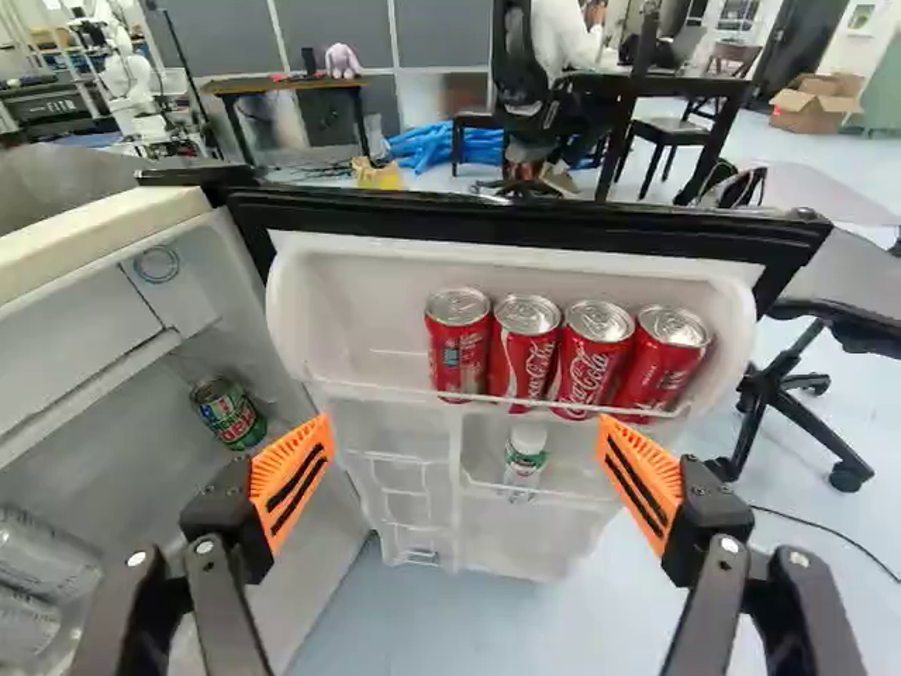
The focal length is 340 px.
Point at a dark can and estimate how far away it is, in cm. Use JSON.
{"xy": [673, 337], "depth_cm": 25.5}
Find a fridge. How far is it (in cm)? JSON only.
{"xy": [145, 292], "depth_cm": 32.9}
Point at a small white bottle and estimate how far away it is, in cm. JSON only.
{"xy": [527, 457], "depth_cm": 38.9}
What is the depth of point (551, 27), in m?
1.647
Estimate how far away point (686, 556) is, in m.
0.112
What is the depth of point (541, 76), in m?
1.769
